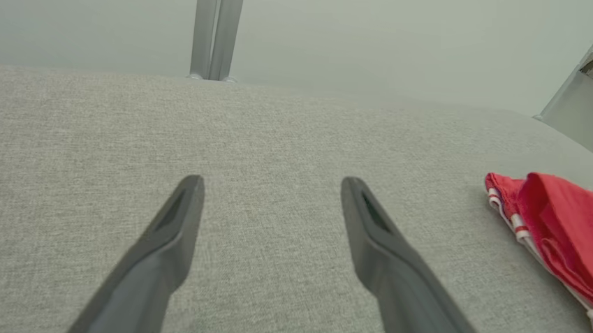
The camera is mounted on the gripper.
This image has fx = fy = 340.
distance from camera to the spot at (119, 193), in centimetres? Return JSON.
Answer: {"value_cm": 17.9}
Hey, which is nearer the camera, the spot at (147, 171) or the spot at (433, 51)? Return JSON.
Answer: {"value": "spot at (147, 171)"}
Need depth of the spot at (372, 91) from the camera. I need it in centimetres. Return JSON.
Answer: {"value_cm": 81.0}
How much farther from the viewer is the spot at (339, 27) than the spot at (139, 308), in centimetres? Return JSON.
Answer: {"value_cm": 61.2}
